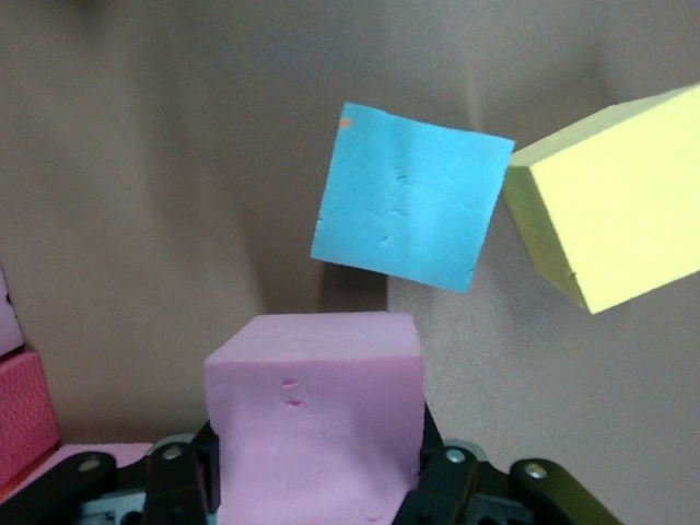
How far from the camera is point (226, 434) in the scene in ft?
0.399

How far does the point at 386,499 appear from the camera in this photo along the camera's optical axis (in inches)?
4.80

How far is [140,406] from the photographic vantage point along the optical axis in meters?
0.252

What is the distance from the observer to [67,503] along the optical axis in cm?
9.5

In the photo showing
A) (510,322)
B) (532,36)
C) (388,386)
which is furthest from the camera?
(510,322)

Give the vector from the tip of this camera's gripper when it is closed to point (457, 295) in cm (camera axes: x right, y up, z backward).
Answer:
(6.5, 4.7, -5.7)

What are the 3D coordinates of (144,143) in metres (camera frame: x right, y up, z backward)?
(-0.107, 0.063, -0.215)

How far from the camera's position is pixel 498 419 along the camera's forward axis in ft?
0.773

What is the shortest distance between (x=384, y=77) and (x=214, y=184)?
0.326 ft

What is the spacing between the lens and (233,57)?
202 millimetres

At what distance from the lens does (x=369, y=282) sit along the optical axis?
0.223m

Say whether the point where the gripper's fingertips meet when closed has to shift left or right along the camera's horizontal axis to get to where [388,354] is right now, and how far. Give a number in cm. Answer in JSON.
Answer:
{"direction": "right", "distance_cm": 2.0}

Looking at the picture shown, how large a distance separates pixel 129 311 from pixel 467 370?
19.1 cm

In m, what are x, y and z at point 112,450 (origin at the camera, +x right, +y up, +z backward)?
(-0.147, -0.111, -0.255)

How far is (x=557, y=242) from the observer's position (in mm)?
154

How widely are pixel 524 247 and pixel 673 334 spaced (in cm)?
9.1

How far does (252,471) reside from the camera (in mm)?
123

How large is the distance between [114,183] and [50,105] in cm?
4.8

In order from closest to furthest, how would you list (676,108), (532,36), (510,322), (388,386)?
(388,386) → (676,108) → (532,36) → (510,322)

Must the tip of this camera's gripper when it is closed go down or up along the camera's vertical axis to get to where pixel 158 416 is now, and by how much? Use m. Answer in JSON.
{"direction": "down", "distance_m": 0.027}

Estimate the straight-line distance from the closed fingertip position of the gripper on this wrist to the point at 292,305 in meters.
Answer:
0.080

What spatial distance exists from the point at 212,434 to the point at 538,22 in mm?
213

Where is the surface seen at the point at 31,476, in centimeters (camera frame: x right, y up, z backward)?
(-18.7, -12.1, -24.4)

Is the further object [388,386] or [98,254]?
[98,254]

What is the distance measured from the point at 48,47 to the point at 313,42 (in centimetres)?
13.2

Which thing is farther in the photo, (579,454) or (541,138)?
(579,454)

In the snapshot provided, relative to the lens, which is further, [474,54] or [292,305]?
[292,305]
